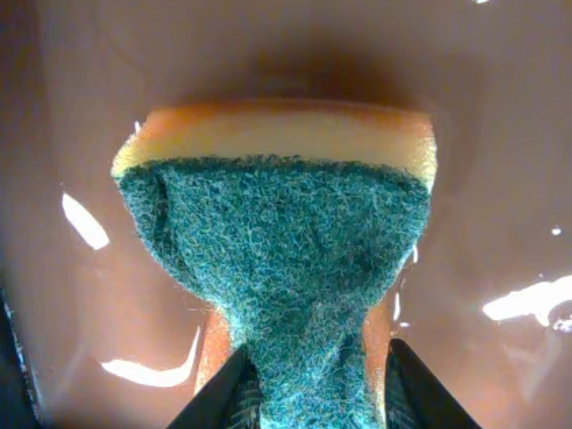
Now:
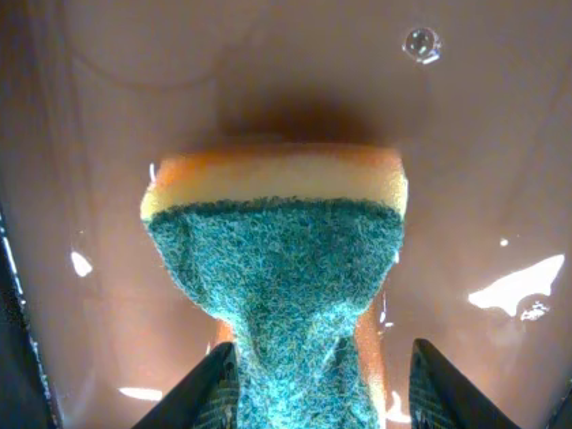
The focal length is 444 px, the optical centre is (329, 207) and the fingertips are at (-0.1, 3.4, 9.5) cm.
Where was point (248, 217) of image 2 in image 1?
[236, 177]
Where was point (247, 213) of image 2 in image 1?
[235, 172]
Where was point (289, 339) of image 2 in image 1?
[283, 332]
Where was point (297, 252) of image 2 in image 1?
[295, 225]
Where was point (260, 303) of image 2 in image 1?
[248, 285]
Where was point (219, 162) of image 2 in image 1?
[212, 115]
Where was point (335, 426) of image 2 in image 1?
out of view
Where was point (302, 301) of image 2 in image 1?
[300, 287]
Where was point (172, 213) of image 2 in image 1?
[147, 168]
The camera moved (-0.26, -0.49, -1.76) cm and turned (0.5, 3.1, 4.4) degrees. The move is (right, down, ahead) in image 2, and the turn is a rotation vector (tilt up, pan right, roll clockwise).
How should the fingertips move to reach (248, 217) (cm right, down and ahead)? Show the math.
Same point in image 1: (236, 177)
Lens distortion: small
Corrected for the turn = (236, 177) rotated by (-0.5, -3.1, -4.4) degrees = (209, 189)
Disparity in x = 209 - 248 = -39 px
Pixels from centre = 209 - 329 = -120 px
Depth = (focal length * move right - pixels from centre * move ahead) / disparity = (444 * (-0.26) - (-120) * (-1.76)) / (-39) = (-115.44 - 211.2) / (-39) = -326.64 / (-39) = 8.4 cm
Right of the camera = (x - centre x) * depth / focal length = (248 - 329) * 8.4 / 444 = -1.5 cm
Down from the camera = (y - centre y) * depth / focal length = (217 - 207) * 8.4 / 444 = 0.2 cm
Offset = (right, down, depth) - fingertips = (-1.5, 0.2, 8.4) - (-0.1, 3.4, 9.5) = (-1.4, -3.2, -1.1) cm
Would closing now pinch that exact spot? no
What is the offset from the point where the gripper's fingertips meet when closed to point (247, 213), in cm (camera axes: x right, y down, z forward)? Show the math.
Same point in image 1: (235, 172)
Lens distortion: small
Corrected for the turn = (235, 172) rotated by (-0.5, -3.1, -4.4) degrees = (207, 184)
Disparity in x = 207 - 247 = -40 px
Pixels from centre = 207 - 329 = -122 px
Depth = (focal length * move right - pixels from centre * move ahead) / disparity = (444 * (-0.26) - (-122) * (-1.76)) / (-40) = (-115.44 - 214.72) / (-40) = -330.16 / (-40) = 8.3 cm
Right of the camera = (x - centre x) * depth / focal length = (247 - 329) * 8.3 / 444 = -1.5 cm
Down from the camera = (y - centre y) * depth / focal length = (213 - 207) * 8.3 / 444 = 0.1 cm
Offset = (right, down, depth) - fingertips = (-1.5, 0.1, 8.3) - (-0.1, 3.4, 9.5) = (-1.4, -3.3, -1.2) cm
Would closing now pinch that exact spot? no
